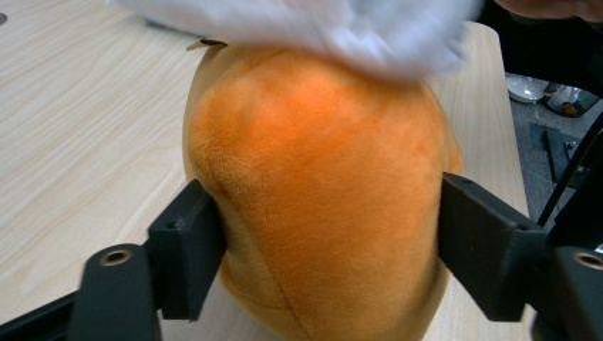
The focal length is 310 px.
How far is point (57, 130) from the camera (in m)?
0.219
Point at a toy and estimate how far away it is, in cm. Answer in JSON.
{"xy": [320, 185], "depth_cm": 6.8}
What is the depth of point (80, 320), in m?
0.047
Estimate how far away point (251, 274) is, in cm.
7.9
